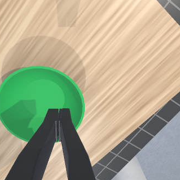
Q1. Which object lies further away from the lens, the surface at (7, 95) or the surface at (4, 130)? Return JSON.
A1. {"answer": "surface at (4, 130)"}

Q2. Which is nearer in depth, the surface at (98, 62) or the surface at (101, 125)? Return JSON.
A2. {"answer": "surface at (98, 62)"}

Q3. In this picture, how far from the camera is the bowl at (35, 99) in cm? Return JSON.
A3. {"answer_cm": 25.0}

